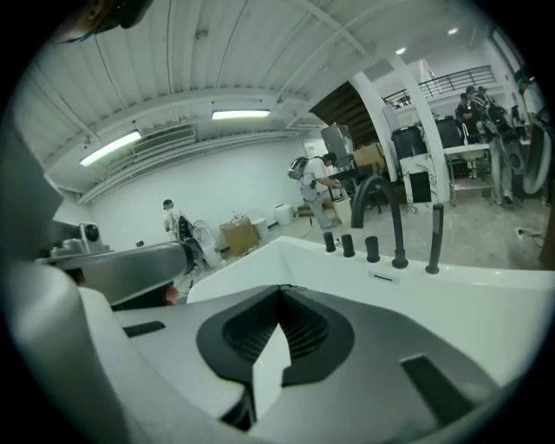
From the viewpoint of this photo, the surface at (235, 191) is 327 centimeters away.
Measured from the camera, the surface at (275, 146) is 382 centimeters away.
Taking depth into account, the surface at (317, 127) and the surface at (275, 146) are 170 centimeters apart.
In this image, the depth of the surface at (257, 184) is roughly 356 centimeters.
